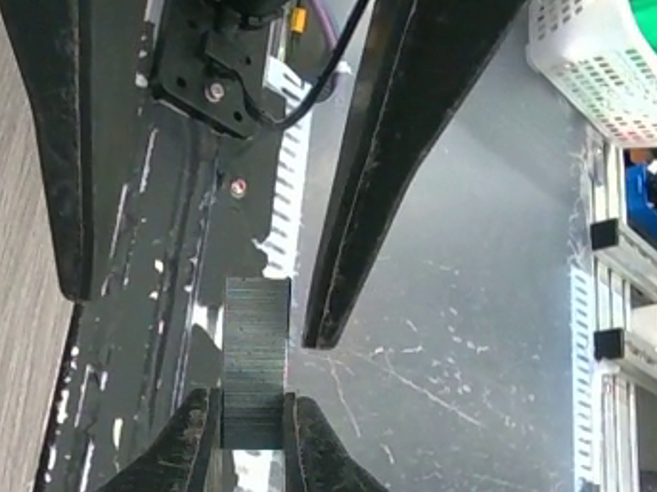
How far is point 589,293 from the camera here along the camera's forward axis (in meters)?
0.738

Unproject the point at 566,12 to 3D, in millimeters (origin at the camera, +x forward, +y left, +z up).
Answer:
(726, -213, 210)

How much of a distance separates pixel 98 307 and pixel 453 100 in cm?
27.3

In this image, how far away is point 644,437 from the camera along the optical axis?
0.769m

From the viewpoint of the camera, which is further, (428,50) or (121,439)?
(121,439)

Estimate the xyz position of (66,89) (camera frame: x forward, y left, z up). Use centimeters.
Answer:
(11.0, 3.9, 2.3)

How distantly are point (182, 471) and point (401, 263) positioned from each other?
442 millimetres

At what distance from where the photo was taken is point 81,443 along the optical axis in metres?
0.325

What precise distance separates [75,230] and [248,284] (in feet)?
0.111

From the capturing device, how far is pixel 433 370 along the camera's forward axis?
1.737ft

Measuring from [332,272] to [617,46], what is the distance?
65.3cm

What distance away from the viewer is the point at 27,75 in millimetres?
109

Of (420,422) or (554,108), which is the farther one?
(554,108)

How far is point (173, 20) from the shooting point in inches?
16.58

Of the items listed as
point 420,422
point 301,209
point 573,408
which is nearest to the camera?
point 301,209

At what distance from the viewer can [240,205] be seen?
434 mm

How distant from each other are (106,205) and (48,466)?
0.734ft

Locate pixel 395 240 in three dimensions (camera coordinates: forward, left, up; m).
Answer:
(0.535, -0.046, 0.003)

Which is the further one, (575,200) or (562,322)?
(575,200)

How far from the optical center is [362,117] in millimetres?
123

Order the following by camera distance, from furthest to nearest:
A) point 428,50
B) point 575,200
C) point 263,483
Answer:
point 575,200, point 263,483, point 428,50

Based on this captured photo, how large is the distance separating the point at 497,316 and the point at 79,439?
37.7 centimetres

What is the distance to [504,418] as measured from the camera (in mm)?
581
